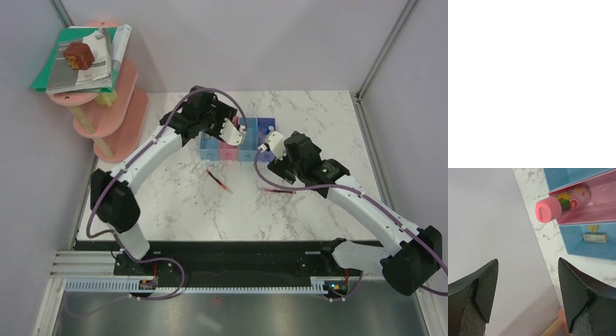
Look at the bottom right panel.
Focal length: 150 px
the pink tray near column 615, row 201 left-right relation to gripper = Right.
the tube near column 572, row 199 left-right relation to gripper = Right.
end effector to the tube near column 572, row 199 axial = 17 cm.
